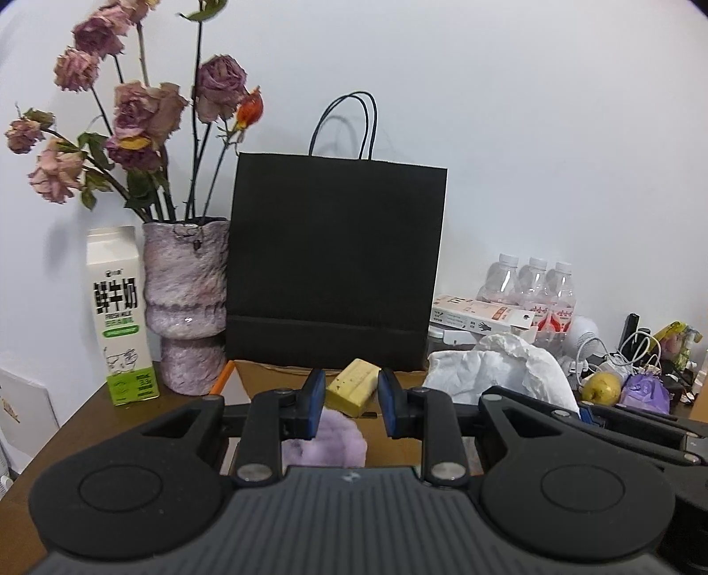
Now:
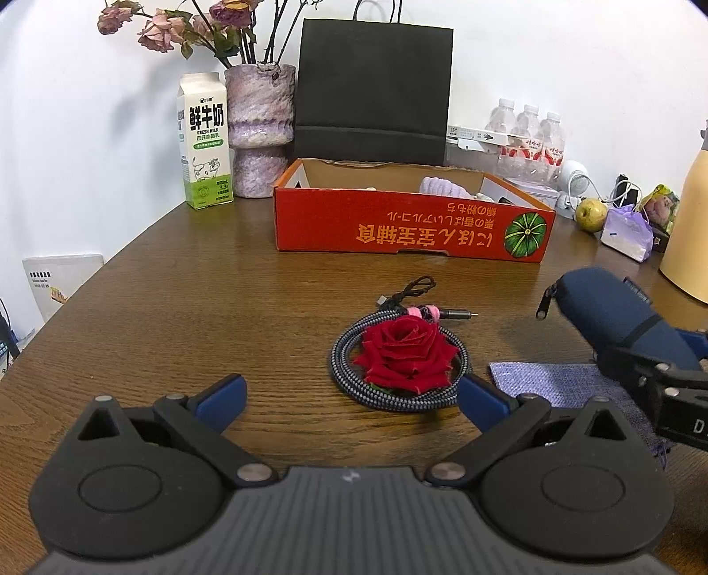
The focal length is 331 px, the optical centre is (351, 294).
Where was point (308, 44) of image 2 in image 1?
[244, 195]
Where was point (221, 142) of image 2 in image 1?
[137, 328]
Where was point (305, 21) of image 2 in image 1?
[242, 156]
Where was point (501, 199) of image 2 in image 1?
hidden
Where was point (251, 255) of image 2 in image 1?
hidden
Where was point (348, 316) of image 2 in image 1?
out of view
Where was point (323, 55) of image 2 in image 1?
[262, 212]
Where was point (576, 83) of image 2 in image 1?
[590, 214]
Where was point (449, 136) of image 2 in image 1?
[433, 323]
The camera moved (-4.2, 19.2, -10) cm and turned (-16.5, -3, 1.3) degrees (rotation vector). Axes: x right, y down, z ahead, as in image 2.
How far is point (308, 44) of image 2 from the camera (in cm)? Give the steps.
Same point in image 1: (244, 195)
Lens distortion: too large to triangulate
Estimated depth ≈ 41.9 cm
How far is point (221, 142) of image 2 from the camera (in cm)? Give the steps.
Same point in image 1: (137, 328)
Lens distortion: too large to triangulate
Estimated depth ≈ 46.5 cm
